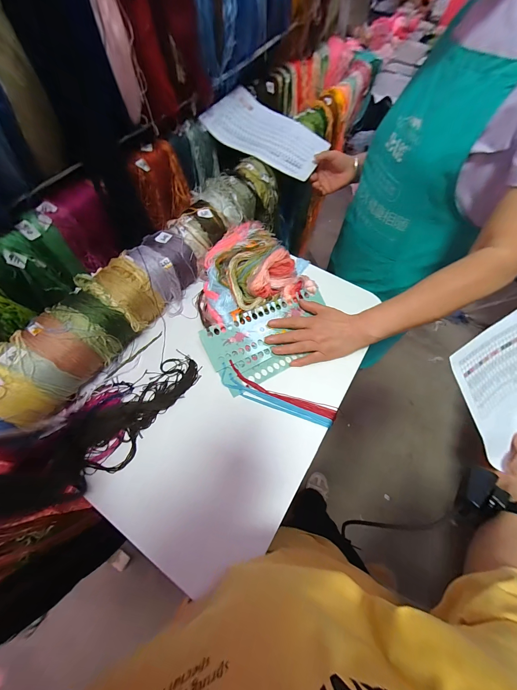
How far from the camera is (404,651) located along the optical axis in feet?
0.504

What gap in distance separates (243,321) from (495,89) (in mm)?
487

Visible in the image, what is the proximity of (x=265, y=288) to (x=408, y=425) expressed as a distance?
1.309 meters

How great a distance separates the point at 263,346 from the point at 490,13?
0.580 metres

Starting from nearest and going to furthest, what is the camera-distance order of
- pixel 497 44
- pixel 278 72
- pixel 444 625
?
pixel 444 625 → pixel 497 44 → pixel 278 72

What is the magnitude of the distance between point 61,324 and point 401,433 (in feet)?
4.998

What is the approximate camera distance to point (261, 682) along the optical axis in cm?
14.8

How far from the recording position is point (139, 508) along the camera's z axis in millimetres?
350

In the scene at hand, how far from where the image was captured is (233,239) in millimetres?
534

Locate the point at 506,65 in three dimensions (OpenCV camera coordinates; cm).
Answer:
(33.5, -37.6, 34.9)

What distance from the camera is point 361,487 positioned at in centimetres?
123.6

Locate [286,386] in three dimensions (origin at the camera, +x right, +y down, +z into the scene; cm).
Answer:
(4.9, 7.2, 44.9)

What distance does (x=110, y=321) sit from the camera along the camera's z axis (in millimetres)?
394

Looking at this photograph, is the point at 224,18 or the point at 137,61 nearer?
the point at 137,61

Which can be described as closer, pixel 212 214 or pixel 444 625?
pixel 444 625

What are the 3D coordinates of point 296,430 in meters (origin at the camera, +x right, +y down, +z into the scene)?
(0.061, 0.135, 0.412)

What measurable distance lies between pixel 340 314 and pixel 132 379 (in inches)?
15.11

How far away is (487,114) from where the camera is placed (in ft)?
1.201

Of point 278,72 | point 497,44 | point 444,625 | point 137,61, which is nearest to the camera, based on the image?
point 444,625

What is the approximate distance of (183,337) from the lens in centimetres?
48.0

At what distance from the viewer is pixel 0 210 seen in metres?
0.376

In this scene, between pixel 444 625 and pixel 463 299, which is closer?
pixel 444 625

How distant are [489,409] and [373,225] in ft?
1.336
